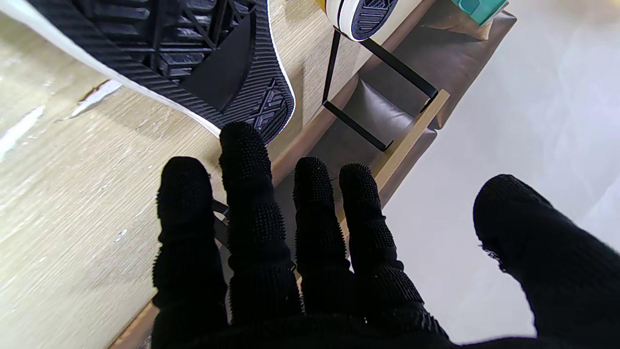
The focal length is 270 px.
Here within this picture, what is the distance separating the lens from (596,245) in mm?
63

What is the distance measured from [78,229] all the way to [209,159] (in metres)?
0.13

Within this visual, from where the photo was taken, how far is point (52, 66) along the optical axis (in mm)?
114

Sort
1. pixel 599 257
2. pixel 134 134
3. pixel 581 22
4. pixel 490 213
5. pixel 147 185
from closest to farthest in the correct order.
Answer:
pixel 599 257 < pixel 490 213 < pixel 134 134 < pixel 147 185 < pixel 581 22

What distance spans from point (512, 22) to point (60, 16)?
832mm

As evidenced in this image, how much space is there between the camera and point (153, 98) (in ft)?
0.34

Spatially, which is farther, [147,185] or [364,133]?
[364,133]

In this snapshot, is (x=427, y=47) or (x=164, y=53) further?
(x=427, y=47)

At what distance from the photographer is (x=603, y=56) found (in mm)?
603

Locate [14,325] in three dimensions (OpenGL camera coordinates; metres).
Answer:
(-0.238, -0.121, -0.203)

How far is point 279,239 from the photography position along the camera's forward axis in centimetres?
9.2

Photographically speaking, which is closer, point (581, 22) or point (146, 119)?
point (146, 119)

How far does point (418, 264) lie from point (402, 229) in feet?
0.23

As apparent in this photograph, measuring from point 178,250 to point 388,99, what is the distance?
21.41 inches

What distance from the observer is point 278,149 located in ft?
1.53

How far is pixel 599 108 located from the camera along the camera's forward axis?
57.2 cm

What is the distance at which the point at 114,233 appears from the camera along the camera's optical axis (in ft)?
0.77

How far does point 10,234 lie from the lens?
149 mm

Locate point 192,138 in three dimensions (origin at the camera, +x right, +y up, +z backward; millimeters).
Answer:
(-113, 30, -240)

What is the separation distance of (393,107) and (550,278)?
53.0 cm

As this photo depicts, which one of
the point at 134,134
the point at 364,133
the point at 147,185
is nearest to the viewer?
the point at 134,134

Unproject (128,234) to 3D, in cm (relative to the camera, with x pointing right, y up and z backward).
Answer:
(-18.5, -6.2, -25.9)

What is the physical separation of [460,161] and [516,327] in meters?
0.32
